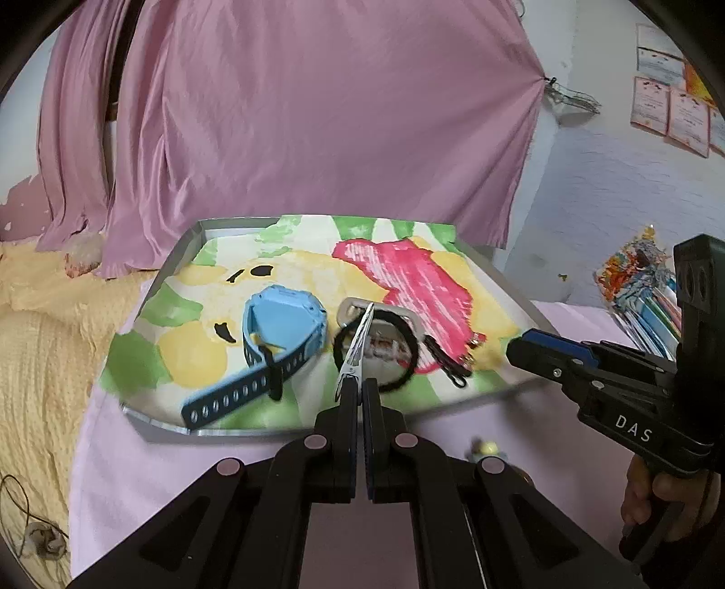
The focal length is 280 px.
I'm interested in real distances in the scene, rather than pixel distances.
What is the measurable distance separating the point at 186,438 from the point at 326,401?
0.089 metres

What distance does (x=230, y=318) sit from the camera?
20.6 centimetres

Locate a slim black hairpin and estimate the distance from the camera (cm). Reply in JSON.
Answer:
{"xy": [447, 363], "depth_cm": 21.1}

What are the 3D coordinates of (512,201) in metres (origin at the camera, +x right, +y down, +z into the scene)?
(0.689, -0.514, 1.035)

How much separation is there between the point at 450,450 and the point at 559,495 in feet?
0.338

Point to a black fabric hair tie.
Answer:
[410, 367]

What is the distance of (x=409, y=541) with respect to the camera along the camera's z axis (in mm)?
110

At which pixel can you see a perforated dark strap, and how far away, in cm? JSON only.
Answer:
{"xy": [235, 393], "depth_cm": 11.7}

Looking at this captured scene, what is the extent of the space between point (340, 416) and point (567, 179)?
56.83 inches

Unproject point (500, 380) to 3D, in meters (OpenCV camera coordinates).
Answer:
(0.120, 0.054, 0.210)

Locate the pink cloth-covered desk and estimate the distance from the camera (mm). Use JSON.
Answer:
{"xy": [204, 458], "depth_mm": 123}

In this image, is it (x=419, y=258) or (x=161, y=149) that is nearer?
(x=419, y=258)

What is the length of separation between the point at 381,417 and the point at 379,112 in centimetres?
95.6

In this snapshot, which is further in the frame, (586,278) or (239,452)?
(586,278)

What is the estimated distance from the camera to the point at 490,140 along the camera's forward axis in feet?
2.709

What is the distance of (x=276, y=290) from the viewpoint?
0.575ft

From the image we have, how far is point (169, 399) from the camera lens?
131mm

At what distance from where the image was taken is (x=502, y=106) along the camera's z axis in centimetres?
74.4

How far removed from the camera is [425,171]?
0.889 m

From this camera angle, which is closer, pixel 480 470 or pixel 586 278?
pixel 480 470

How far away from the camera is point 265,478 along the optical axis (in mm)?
67
